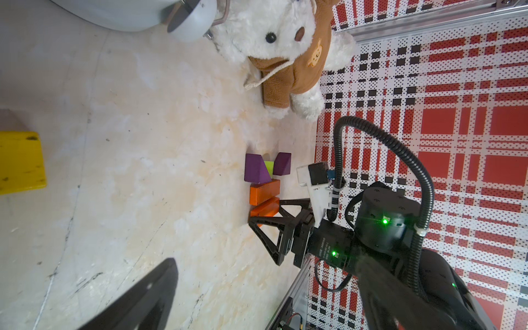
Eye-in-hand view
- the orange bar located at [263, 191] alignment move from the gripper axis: Left: 5 mm and down: 99 mm.
